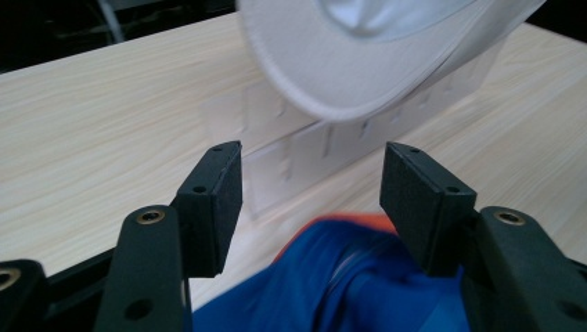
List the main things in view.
A black two-fingered gripper, a pale curved object, a whitish slotted strip, and blue and orange fabric on a light wood-look table.
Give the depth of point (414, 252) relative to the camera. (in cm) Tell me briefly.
8.6 centimeters or so.
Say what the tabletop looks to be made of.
It looks like light wood or a wood-grain laminate.
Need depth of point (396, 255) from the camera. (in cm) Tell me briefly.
Roughly 18.3 centimeters.
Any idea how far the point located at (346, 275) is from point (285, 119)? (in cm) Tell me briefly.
Straight line: 14.8 centimeters.
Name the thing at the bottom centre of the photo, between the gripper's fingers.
Blue fabric with an orange edge
